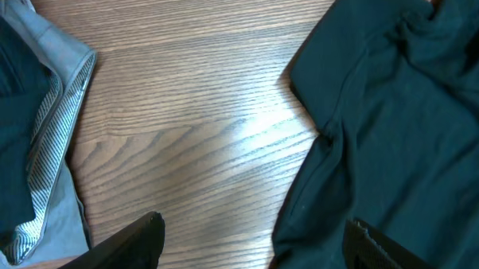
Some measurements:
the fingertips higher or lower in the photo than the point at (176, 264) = higher
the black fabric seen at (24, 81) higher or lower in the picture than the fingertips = higher
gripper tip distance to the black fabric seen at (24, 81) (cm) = 19
